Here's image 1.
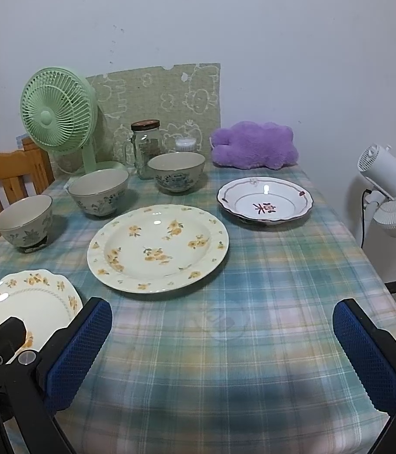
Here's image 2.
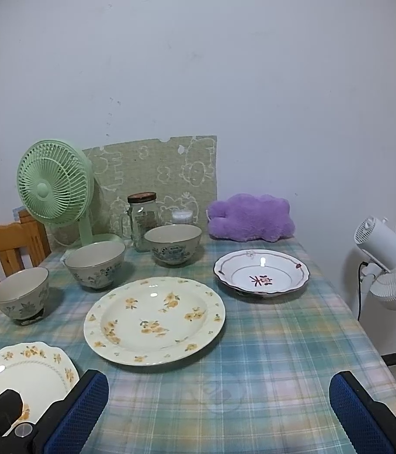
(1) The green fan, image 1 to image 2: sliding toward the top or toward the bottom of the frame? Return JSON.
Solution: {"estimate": "toward the bottom"}
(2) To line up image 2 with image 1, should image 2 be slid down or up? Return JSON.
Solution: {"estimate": "up"}
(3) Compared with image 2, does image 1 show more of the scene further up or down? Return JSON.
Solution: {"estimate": "down"}
